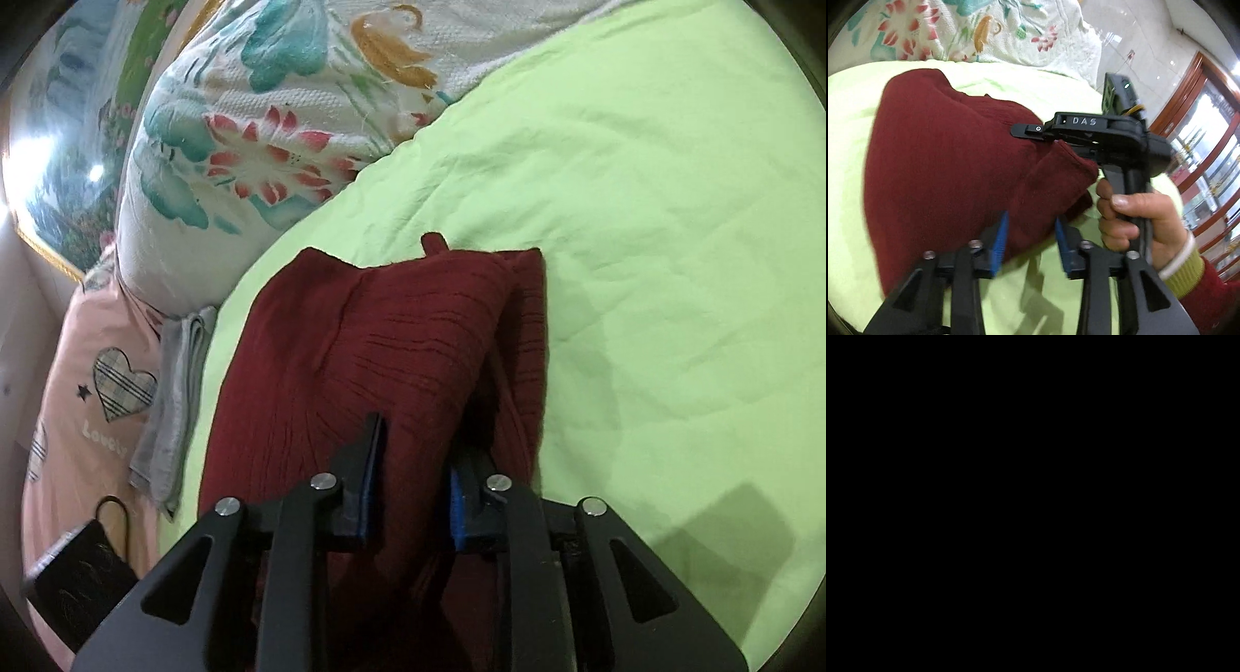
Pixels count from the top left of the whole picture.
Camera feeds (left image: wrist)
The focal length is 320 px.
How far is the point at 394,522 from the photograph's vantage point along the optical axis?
0.077 meters

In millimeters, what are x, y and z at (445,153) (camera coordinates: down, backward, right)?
(-155, -233, 33)

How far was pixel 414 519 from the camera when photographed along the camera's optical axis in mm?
79

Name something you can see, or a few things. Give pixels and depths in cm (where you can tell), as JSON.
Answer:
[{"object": "sheet", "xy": [645, 207], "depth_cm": 10.5}, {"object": "folded grey cloth", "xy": [176, 393], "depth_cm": 56.2}, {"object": "sweater", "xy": [392, 352]}, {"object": "pink heart-print cloth", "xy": [88, 403]}]

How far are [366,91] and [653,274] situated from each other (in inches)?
14.12

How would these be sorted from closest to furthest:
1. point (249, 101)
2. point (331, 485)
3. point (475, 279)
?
1. point (331, 485)
2. point (475, 279)
3. point (249, 101)

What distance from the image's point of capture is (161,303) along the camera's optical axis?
0.649m

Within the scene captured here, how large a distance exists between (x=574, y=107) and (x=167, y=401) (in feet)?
3.040

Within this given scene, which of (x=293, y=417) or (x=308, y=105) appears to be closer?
(x=293, y=417)

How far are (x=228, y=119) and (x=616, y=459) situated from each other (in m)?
0.503

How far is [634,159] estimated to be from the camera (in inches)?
4.48

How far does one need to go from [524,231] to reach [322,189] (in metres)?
0.350

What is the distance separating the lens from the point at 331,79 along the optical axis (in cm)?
27.5

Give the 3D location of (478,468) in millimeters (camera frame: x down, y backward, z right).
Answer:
(37, -82, 20)

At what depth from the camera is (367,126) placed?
0.322 m

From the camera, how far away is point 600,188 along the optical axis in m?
0.127

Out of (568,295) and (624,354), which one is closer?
(624,354)

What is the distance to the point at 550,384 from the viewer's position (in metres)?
0.117
